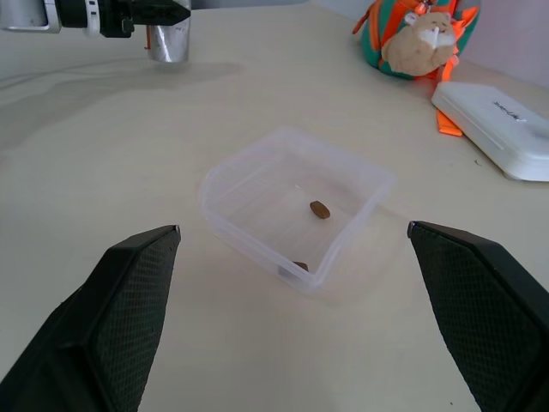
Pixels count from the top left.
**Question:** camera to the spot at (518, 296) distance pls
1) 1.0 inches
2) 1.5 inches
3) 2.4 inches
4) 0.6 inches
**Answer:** 3)

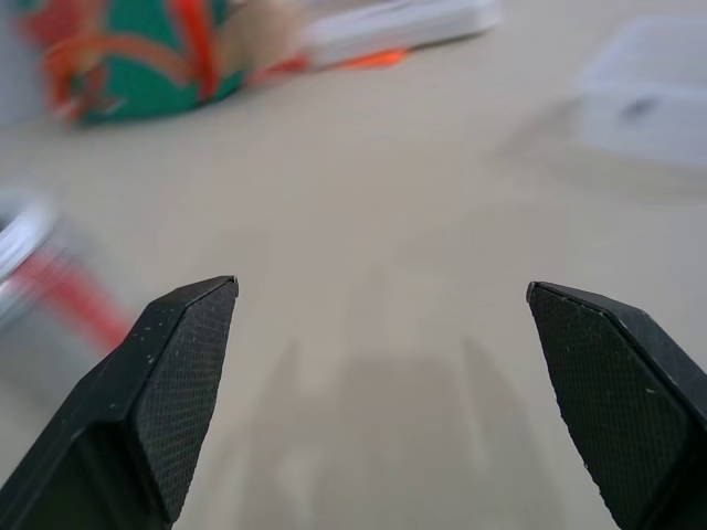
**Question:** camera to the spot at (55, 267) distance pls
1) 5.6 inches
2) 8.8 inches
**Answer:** 1)

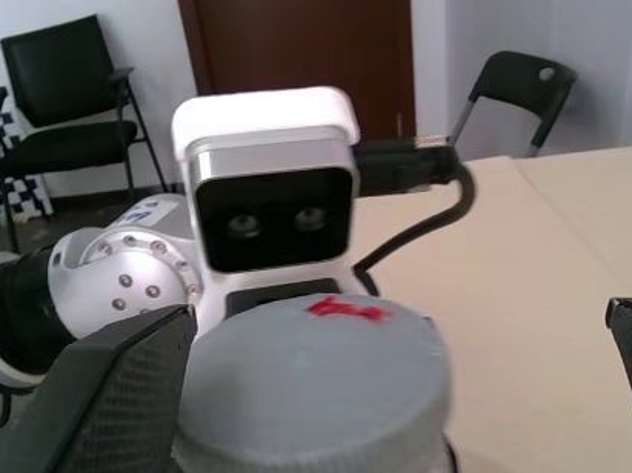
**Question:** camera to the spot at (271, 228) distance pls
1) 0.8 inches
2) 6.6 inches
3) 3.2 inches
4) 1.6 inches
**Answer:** 2)

